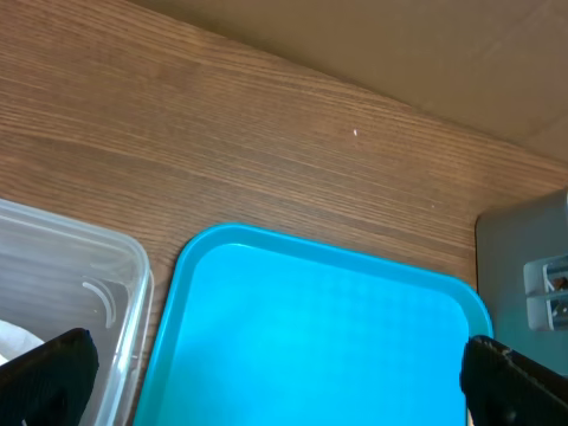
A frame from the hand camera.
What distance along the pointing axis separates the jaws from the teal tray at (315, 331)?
7.2 inches or so.

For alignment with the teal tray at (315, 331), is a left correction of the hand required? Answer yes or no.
No.

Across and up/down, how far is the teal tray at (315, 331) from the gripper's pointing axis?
It's 1.2 inches right and 6.5 inches down in the gripper's frame.

